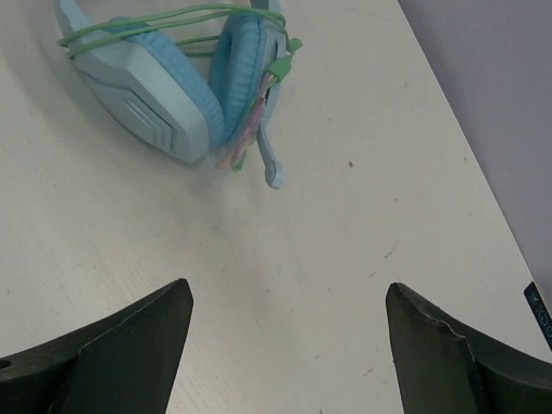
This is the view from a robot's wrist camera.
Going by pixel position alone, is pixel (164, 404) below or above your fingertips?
Below
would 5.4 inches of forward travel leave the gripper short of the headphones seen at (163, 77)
Yep
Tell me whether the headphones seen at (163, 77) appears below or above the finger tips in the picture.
Above
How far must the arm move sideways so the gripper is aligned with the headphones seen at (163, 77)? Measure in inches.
left 3.7
